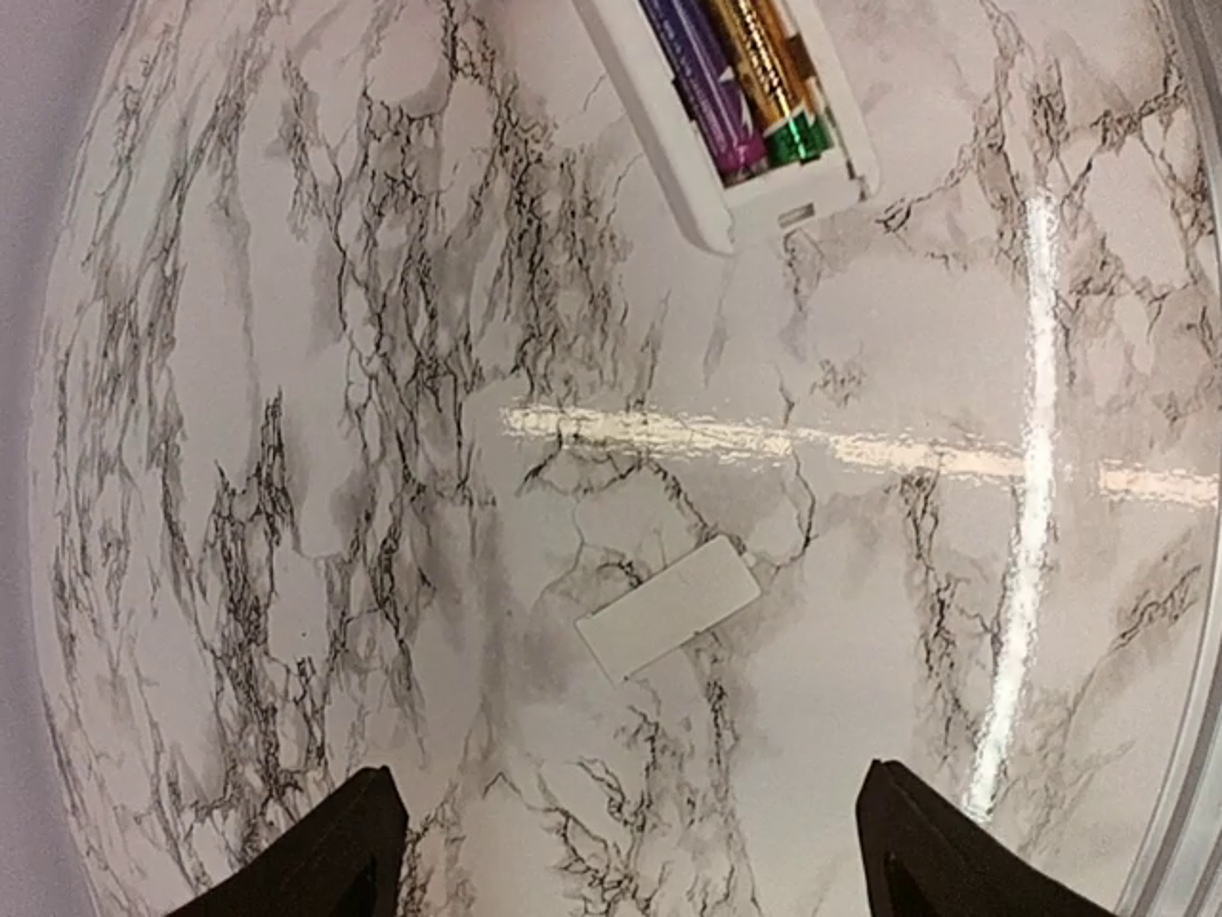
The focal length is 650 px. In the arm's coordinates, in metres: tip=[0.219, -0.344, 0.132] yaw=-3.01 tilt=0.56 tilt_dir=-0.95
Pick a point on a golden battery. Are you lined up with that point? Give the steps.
Golden battery: at (764, 63)
Spot straight below the gripper: (732, 652)
Error right in the image ≈ 0.027 m
Error up in the image ≈ 0.118 m
Image right, in the arm's axes = (cos(yaw), sin(yaw)) = (cos(-3.01), sin(-3.01)) = (-0.991, -0.131)
Image up, in the arm's axes = (-sin(yaw), cos(yaw)) = (0.131, -0.991)
Move = error right × image right + error up × image up = 0.027 × (-0.991, -0.131) + 0.118 × (0.131, -0.991) = (-0.011, -0.120) m
Goal = tip + move = (0.219, -0.344) + (-0.011, -0.120) = (0.208, -0.464) m
Length of the move = √((-0.011)² + (-0.120)²) = 0.121 m
Lined up (within 0.02 m)? 0.121 ≥ 0.02, so no
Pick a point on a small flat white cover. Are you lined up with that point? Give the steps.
Small flat white cover: at (669, 604)
Spot straight below the gripper: (732, 652)
Error right in the image ≈ -0.021 m
Error up in the image ≈ 0.017 m
Image right, in the arm's axes = (cos(yaw), sin(yaw)) = (cos(-3.01), sin(-3.01)) = (-0.991, -0.131)
Image up, in the arm's axes = (-sin(yaw), cos(yaw)) = (0.131, -0.991)
Move = error right × image right + error up × image up = -0.021 × (-0.991, -0.131) + 0.017 × (0.131, -0.991) = (0.023, -0.014) m
Goal = tip + move = (0.219, -0.344) + (0.023, -0.014) = (0.242, -0.358) m
Length of the move = √(0.023² + (-0.014)²) = 0.027 m
Lined up (within 0.02 m)? 0.027 ≥ 0.02, so no
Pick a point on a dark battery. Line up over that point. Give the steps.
Dark battery: at (688, 79)
Spot straight below the gripper: (732, 652)
Error right in the image ≈ 0.014 m (as if seen from straight overhead; perspective puts the point's pixel left of the landing spot)
Error up in the image ≈ 0.113 m
Image right, in the arm's axes = (cos(yaw), sin(yaw)) = (cos(-3.01), sin(-3.01)) = (-0.991, -0.131)
Image up, in the arm's axes = (-sin(yaw), cos(yaw)) = (0.131, -0.991)
Move = error right × image right + error up × image up = 0.014 × (-0.991, -0.131) + 0.113 × (0.131, -0.991) = (0.001, -0.114) m
Goal = tip + move = (0.219, -0.344) + (0.001, -0.114) = (0.220, -0.458) m
Length of the move = √(0.001² + (-0.114)²) = 0.114 m
Already lined up (within 0.02 m)? 0.114 ≥ 0.02, so no
